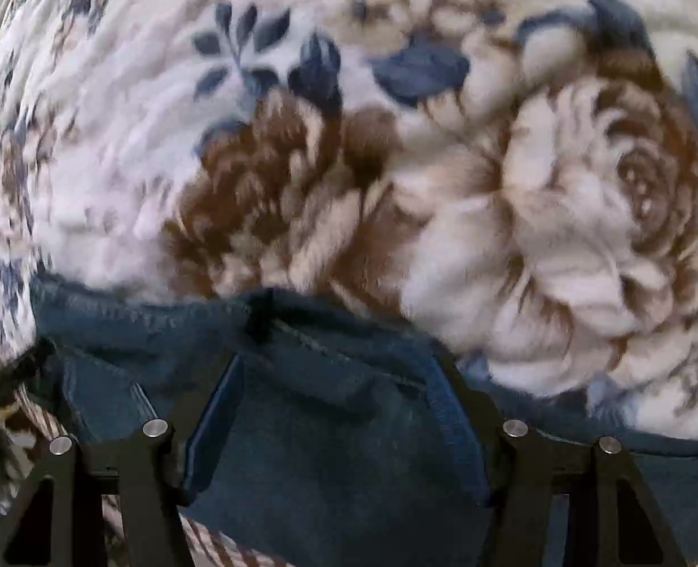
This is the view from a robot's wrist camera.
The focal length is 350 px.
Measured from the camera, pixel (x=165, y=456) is 6 centimeters away.
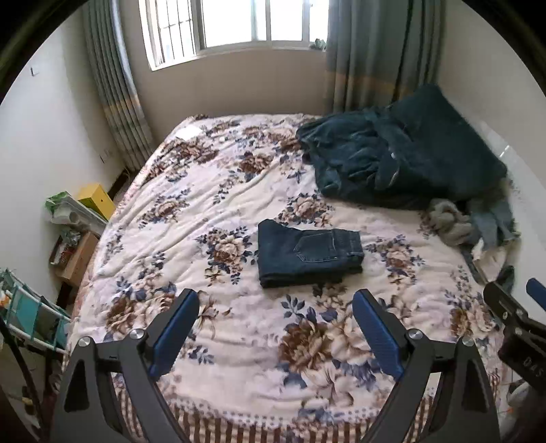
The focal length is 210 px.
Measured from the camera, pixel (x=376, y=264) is 59 centimeters away.
